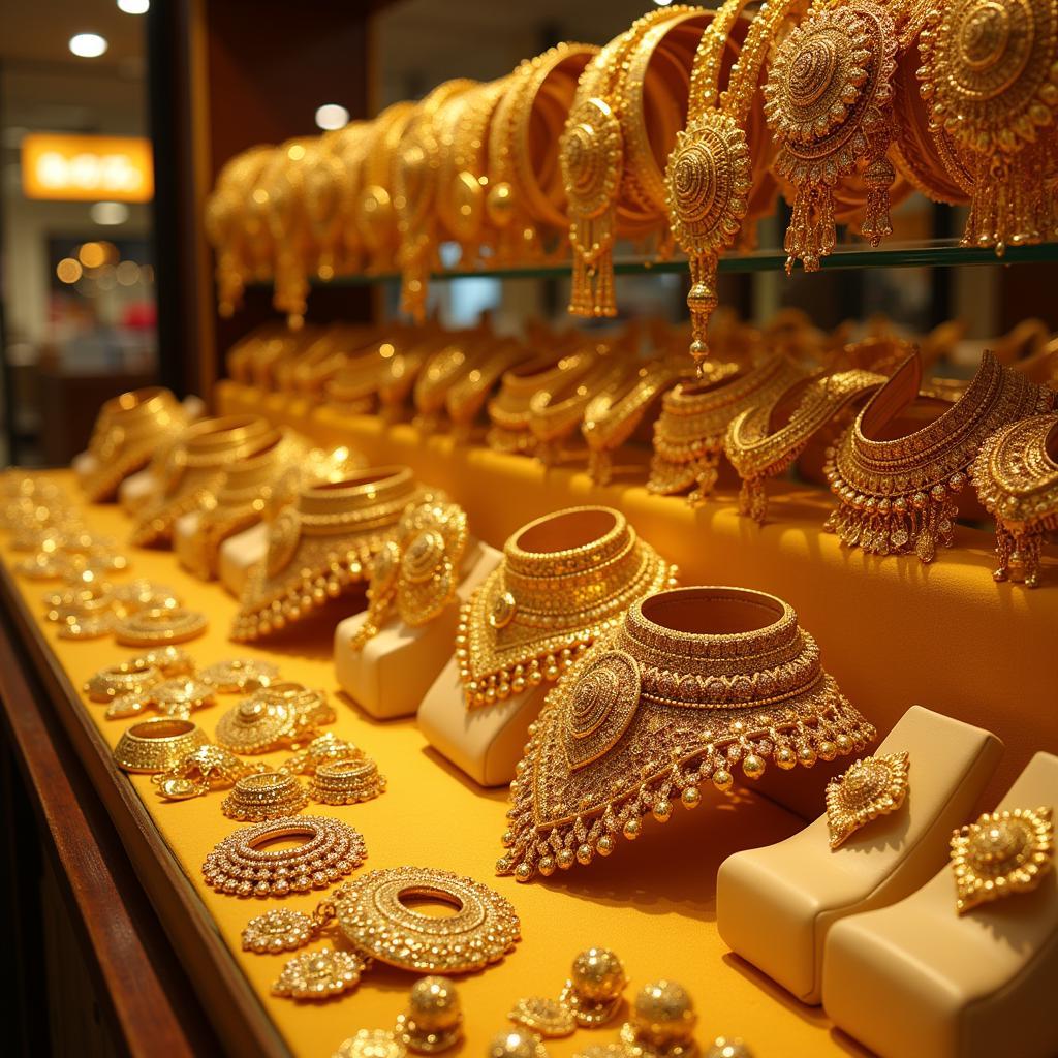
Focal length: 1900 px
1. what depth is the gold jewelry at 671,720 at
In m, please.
Roughly 1.126 m from the viewpoint.
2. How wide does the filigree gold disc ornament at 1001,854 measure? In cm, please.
About 6.0 cm, judging by the image.
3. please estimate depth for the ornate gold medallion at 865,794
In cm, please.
Maybe 104.9 cm.
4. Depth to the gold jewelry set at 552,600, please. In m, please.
Depth: 1.339 m.
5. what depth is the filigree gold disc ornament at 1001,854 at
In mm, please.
I'd estimate 956 mm.
